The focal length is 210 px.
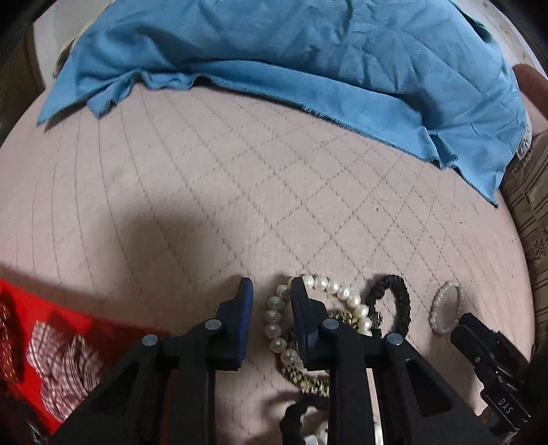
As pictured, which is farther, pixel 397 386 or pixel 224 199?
pixel 224 199

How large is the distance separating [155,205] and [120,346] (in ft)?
0.344

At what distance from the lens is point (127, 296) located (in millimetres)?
108

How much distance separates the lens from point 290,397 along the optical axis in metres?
0.098

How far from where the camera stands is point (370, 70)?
0.205m

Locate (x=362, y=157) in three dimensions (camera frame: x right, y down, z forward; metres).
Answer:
(0.099, -0.079, 0.208)

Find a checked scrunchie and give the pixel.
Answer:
(62, 363)

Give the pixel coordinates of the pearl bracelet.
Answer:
(274,325)

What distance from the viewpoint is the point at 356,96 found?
0.233 m

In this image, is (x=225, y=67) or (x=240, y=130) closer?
(x=240, y=130)

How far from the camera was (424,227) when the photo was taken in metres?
0.180

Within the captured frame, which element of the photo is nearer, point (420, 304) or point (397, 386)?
point (397, 386)

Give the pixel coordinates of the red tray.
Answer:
[41, 308]

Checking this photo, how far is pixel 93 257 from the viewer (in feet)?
0.368

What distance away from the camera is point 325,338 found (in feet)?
0.233

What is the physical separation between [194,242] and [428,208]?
0.244 m

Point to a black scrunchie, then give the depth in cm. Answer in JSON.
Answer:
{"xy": [397, 305], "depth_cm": 13.7}

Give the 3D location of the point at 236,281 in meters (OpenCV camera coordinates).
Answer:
(-0.022, 0.033, 0.128)

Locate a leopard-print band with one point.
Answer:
(308, 377)

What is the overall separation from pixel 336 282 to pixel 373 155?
162 millimetres

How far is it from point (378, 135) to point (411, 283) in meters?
0.196

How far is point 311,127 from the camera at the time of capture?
0.712 ft
